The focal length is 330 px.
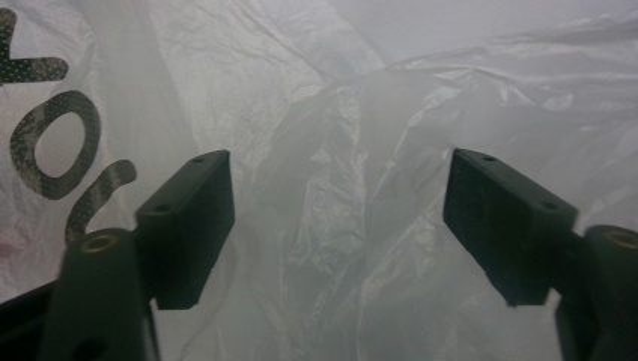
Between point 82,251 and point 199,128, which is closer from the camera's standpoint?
point 82,251

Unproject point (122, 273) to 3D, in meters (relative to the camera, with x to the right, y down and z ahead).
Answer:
(-0.039, 0.018, 0.064)

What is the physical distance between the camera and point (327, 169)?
0.145 m

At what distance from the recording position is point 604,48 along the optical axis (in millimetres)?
144

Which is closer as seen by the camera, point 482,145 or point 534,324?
point 534,324

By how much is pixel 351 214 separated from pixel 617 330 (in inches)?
3.71

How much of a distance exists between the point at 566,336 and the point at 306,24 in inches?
6.01

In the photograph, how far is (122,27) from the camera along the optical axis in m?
0.166

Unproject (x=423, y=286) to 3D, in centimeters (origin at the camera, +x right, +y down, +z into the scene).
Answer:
(4.3, 4.4, 13.5)

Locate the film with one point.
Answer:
[339,151]

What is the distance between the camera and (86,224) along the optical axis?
0.498 ft

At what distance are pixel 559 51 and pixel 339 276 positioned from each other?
0.460ft

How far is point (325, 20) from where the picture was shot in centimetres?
15.8

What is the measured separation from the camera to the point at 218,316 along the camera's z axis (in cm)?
14.1

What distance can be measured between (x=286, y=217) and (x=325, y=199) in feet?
0.062

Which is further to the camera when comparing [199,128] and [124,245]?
[199,128]

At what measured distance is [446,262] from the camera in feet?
0.435

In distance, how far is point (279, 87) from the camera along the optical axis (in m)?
0.154
